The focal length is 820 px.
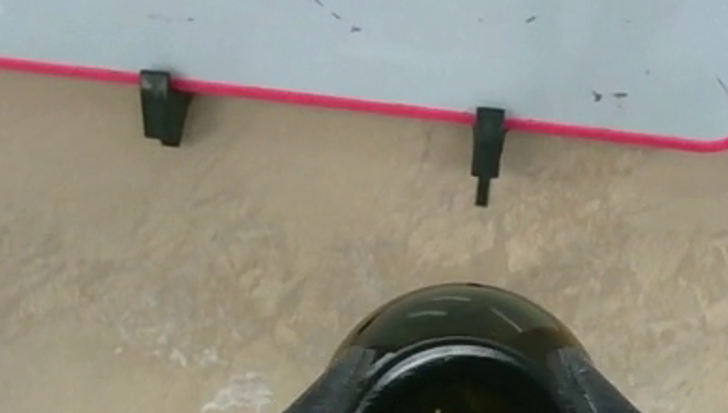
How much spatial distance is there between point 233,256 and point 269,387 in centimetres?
6.5

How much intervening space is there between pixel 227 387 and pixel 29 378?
9.2cm

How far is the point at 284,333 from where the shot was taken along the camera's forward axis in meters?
0.391

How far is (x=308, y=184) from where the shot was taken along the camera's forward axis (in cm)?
40.7

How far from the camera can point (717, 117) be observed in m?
0.351

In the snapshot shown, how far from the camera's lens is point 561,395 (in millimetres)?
112

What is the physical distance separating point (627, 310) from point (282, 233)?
17.1 centimetres

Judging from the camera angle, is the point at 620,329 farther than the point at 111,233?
No

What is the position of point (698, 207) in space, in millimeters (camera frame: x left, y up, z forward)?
(-167, 0, 391)

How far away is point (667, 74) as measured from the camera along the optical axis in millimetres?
344

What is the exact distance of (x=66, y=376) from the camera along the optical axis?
0.394 meters

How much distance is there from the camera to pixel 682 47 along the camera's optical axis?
33.6 centimetres

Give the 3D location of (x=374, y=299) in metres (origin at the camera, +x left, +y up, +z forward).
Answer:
(-0.006, -0.045, 0.392)

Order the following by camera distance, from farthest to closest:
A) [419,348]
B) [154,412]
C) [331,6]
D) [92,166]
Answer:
1. [92,166]
2. [154,412]
3. [331,6]
4. [419,348]

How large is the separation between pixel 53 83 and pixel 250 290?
0.142 m

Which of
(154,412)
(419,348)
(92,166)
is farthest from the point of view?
(92,166)

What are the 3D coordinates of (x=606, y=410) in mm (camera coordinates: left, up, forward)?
(-33, -27, 105)

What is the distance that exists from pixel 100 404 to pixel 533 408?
32.1 centimetres

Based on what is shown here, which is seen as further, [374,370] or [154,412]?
[154,412]

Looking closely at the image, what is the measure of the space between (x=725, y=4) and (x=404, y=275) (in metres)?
0.185

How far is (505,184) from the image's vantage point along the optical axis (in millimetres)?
400

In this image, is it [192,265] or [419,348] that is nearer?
[419,348]

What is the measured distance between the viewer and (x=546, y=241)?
39.2 centimetres
